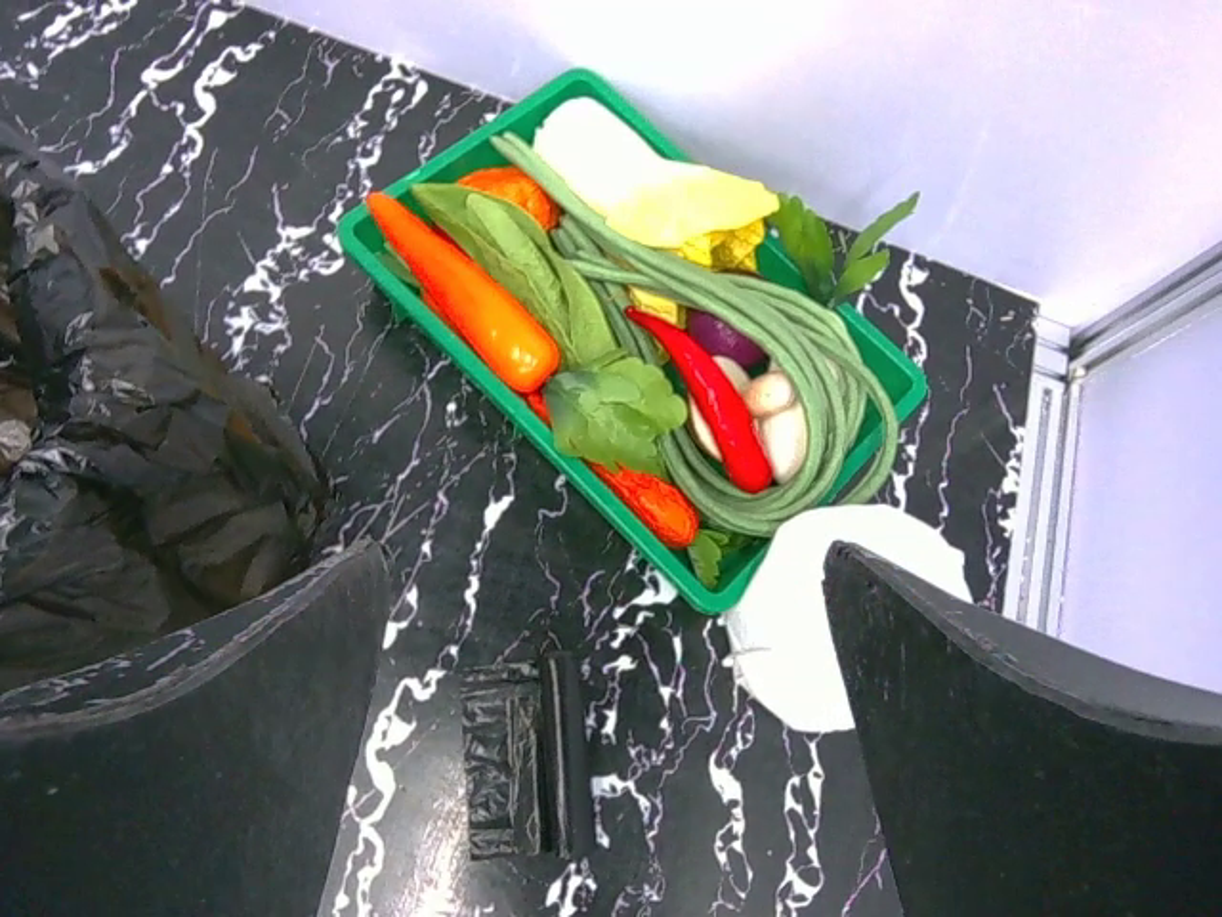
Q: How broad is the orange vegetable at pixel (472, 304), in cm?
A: 4.1 cm
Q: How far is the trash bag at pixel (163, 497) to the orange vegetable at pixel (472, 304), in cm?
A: 28.0 cm
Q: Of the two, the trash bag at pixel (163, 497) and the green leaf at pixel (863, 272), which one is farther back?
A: the green leaf
